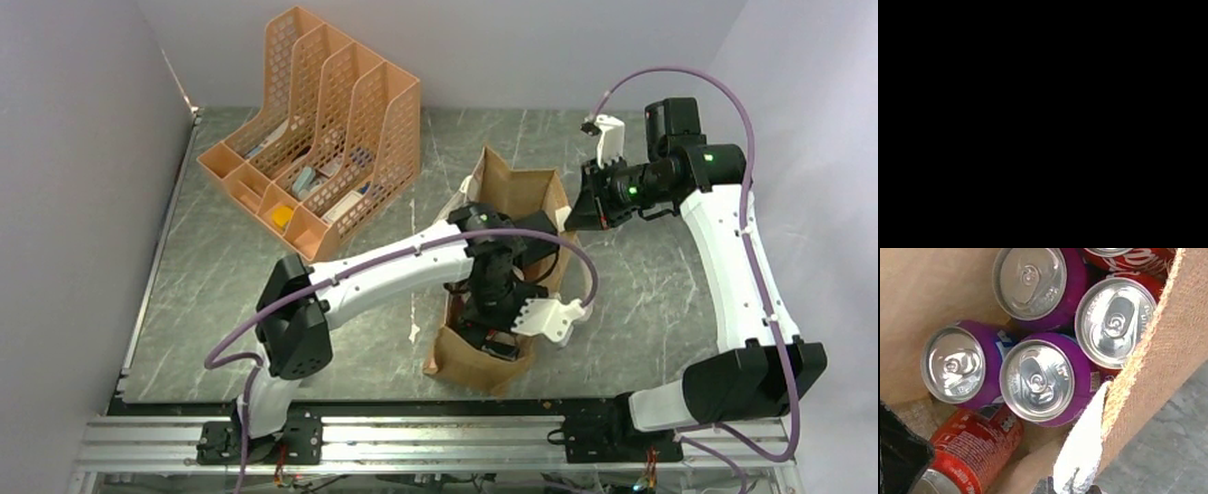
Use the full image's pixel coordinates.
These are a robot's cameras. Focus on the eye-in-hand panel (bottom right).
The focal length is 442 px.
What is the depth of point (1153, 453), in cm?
39.2
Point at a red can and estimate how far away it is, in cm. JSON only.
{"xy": [965, 457], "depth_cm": 34.2}
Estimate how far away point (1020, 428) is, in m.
0.400
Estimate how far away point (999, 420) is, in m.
0.372
